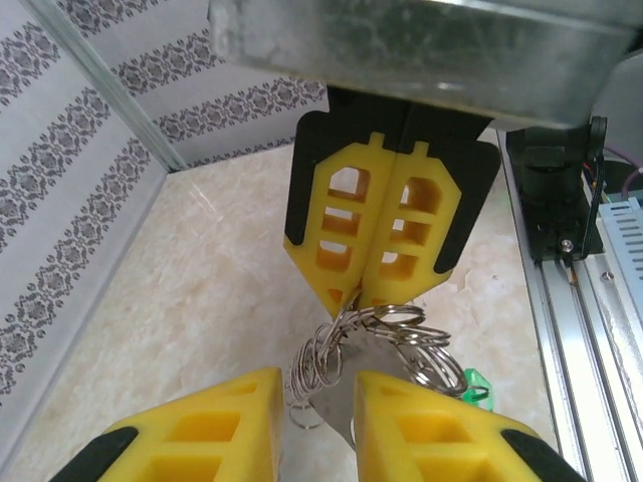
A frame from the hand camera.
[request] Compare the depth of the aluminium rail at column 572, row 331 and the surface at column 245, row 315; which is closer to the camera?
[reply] The aluminium rail at column 572, row 331
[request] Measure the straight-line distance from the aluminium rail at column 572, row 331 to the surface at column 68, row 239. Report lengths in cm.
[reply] Approximately 80.7 cm
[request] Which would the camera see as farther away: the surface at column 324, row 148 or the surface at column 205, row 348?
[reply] The surface at column 205, row 348
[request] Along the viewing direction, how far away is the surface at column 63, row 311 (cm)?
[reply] Approximately 70.9 cm
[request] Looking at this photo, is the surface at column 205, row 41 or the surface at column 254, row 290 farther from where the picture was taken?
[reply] The surface at column 205, row 41
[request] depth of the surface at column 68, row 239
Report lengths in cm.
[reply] Approximately 73.9 cm
